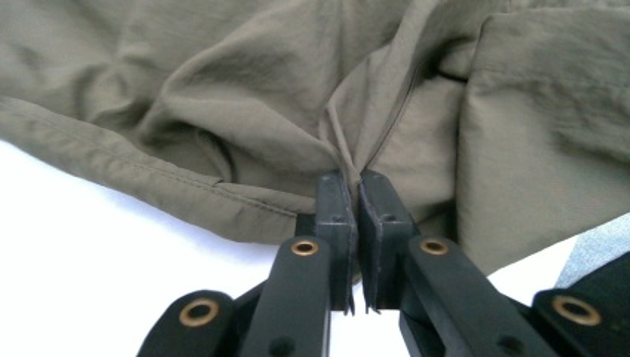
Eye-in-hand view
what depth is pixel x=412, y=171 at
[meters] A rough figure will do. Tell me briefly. The camera is separated from pixel x=412, y=171 by 0.13 meters.
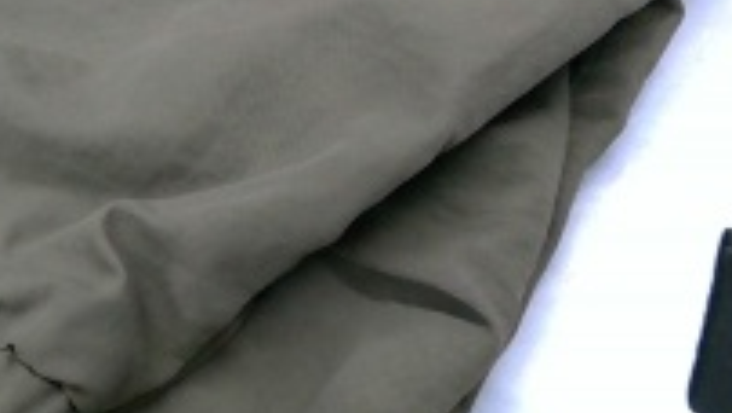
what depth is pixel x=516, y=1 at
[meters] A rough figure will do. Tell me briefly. The camera is separated from pixel x=516, y=1 by 0.13 meters.
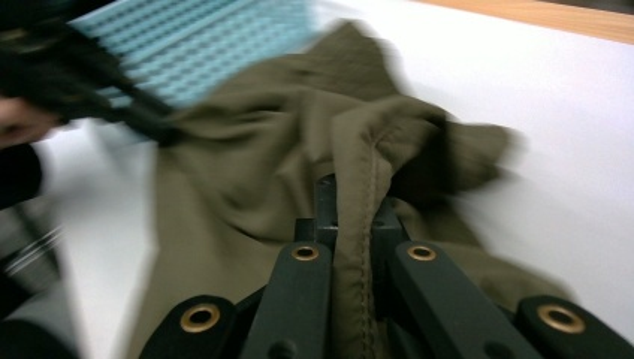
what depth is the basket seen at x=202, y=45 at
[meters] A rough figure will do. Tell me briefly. The camera is separated from the basket seen at x=202, y=45 by 0.37 meters.
